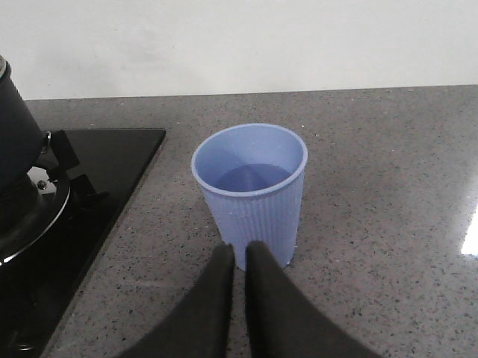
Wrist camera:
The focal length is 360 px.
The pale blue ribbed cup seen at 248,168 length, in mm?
Somewhere around 111 mm.

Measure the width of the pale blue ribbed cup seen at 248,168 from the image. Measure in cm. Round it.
That'd be about 7 cm.

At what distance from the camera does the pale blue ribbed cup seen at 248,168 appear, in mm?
The pale blue ribbed cup seen at 248,168 sits about 306 mm away.

